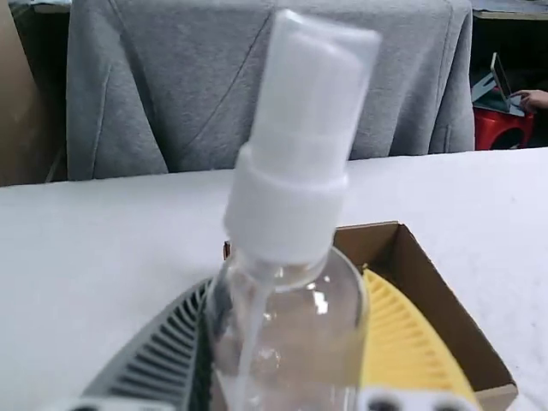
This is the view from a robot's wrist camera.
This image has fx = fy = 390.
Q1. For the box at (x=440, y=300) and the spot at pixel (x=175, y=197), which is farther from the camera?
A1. The spot at pixel (x=175, y=197)

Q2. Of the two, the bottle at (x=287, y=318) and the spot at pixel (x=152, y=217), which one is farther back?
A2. The spot at pixel (x=152, y=217)

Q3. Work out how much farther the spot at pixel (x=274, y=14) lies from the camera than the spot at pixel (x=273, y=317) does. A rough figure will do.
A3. 26 centimetres

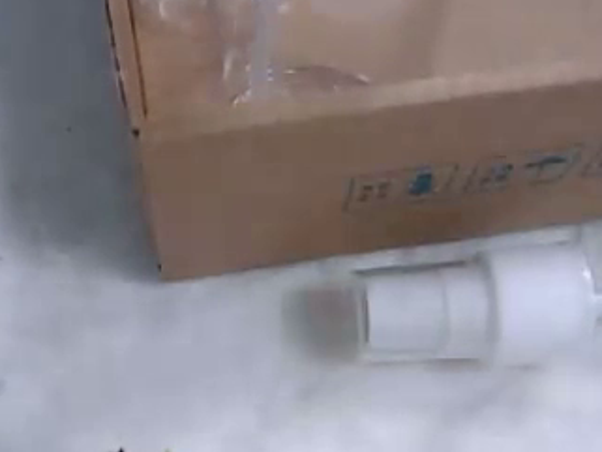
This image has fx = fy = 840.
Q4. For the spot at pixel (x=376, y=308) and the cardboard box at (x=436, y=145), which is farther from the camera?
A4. The spot at pixel (x=376, y=308)

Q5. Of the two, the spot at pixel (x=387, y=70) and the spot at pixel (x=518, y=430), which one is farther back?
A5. The spot at pixel (x=387, y=70)

